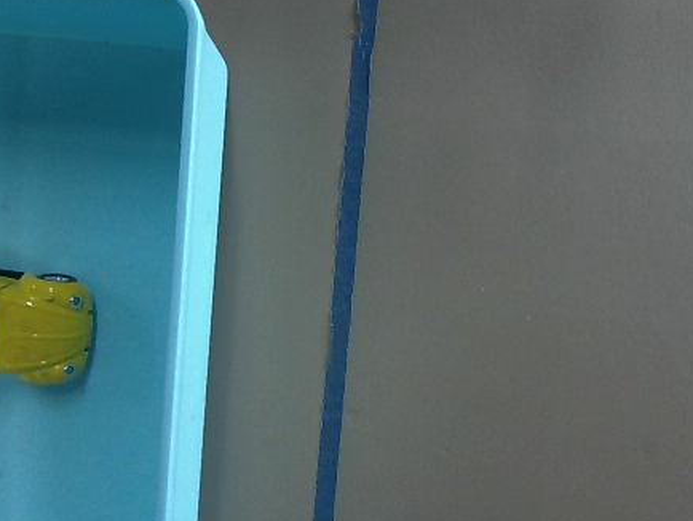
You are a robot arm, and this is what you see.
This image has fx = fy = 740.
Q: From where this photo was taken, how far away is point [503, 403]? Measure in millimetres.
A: 367
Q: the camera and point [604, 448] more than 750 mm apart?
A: No.
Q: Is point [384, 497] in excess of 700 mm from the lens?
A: No.
